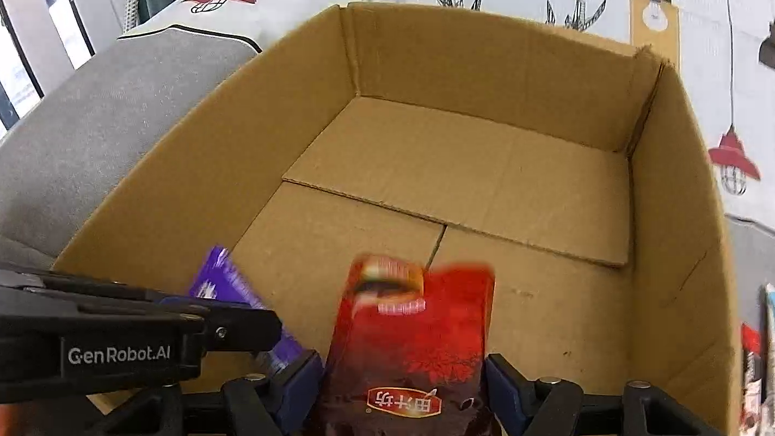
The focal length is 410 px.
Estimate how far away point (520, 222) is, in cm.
27.1
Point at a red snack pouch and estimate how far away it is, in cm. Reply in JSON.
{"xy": [412, 350], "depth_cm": 12.9}
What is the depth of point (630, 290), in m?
0.232
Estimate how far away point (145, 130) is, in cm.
20.5
